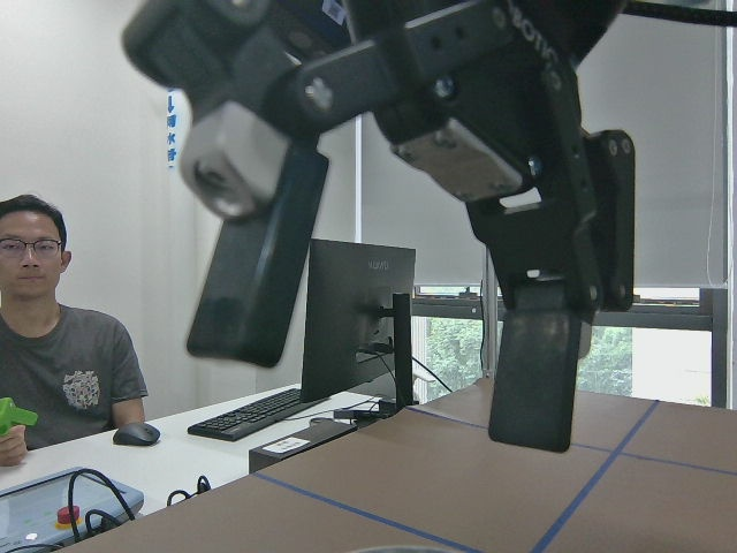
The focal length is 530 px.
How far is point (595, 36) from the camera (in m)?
0.16
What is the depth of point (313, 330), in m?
1.04
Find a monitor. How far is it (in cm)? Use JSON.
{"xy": [359, 282], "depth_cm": 118.9}
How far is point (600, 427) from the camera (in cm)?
95.7
